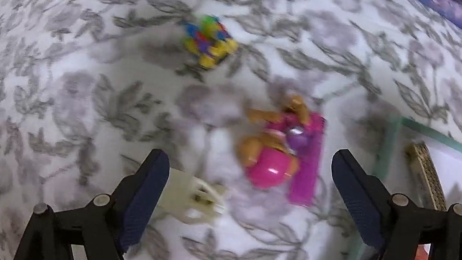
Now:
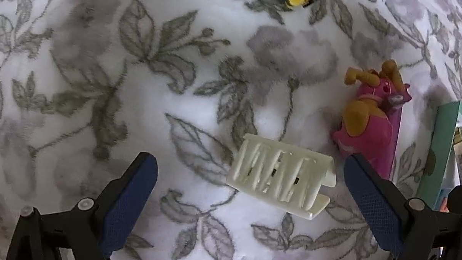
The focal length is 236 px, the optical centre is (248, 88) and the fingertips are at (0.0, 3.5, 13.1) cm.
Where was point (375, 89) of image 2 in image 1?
[277, 125]
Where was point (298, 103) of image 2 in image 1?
[213, 143]
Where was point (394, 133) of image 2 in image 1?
[312, 161]
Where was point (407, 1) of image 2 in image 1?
[335, 31]
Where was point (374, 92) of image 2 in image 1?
[274, 127]
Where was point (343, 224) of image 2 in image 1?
[267, 245]
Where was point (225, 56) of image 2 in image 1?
[157, 112]
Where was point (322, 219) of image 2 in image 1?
[243, 238]
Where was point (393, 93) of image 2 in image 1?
[295, 126]
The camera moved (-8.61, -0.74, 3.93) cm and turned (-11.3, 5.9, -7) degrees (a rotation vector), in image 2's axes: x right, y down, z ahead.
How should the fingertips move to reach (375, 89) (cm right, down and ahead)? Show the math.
Same point in image 1: (277, 125)
Lens distortion: too large to triangulate
Depth by eye ≈ 14.5 cm
Right of the camera ≈ 8.7 cm
Down from the camera ≈ 0.0 cm
From the fingertips = (right, down, depth) − fingertips = (8.7, 0.0, 14.5) − (0.0, 3.5, 13.1) = (8.7, -3.5, 1.4) cm
Would the fingertips close on that exact spot? no
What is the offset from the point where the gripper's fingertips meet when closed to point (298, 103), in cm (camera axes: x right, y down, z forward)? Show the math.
Same point in image 1: (213, 143)
Lens distortion: small
Corrected for the turn = (213, 143) rotated by (11.3, -5.9, 7) degrees = (185, 90)
Disparity in x = 185 − 298 = -113 px
Pixels from centre = 185 − 248 = -63 px
Depth = (focal length × move right − pixels from centre × move ahead) / disparity = (236 × (-8.61) − (-63) × 3.93) / (-113) = (-2031.96 − (-247.59)) / (-113) = -1784.37 / (-113) = 15.8 cm
Right of the camera = (x − centre x) × depth / focal length = (298 − 248) × 15.8 / 236 = 3.3 cm
Down from the camera = (y − centre y) × depth / focal length = (103 − 88) × 15.8 / 236 = 1.0 cm
From the fingertips = (right, down, depth) − fingertips = (3.3, 1.0, 15.8) − (0.0, 3.5, 13.1) = (3.3, -2.5, 2.7) cm
Would the fingertips close on that exact spot? no
